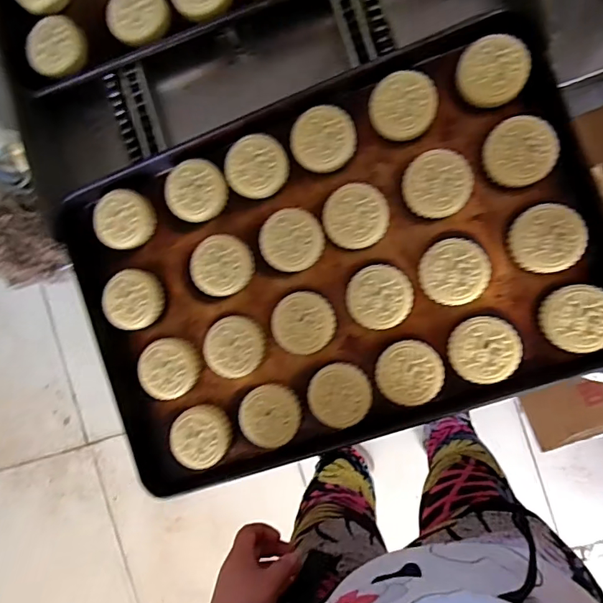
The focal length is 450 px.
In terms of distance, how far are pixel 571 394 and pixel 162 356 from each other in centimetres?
54.6

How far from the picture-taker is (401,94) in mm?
492

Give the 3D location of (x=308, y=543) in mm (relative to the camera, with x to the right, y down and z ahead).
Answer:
(11, 356, 671)

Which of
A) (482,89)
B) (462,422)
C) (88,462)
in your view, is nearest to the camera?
(482,89)

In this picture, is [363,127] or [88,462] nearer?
[363,127]

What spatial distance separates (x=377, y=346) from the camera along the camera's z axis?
531 millimetres

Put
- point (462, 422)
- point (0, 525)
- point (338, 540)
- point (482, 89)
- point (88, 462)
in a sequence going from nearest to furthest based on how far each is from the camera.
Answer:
point (482, 89) < point (338, 540) < point (462, 422) < point (88, 462) < point (0, 525)

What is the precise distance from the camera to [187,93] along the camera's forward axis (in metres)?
0.62

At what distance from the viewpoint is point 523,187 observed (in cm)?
48.8

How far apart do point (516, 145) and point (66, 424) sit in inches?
55.16

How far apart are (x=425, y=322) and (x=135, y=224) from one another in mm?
365

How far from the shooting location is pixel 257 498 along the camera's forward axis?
4.727ft

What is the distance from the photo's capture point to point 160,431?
0.57m

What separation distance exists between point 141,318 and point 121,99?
288 mm

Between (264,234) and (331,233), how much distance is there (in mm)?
80

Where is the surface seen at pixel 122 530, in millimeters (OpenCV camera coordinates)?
(-521, 670, 1358)

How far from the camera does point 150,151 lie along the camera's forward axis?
58.8 centimetres

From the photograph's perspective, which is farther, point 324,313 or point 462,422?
point 462,422

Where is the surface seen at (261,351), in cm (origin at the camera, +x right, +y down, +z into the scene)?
(-4.6, 5.9, 53.6)

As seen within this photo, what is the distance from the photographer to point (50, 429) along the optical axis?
1382 millimetres

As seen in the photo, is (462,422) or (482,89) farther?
(462,422)

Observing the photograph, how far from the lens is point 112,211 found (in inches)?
22.13

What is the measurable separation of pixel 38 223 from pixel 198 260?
24.8 cm
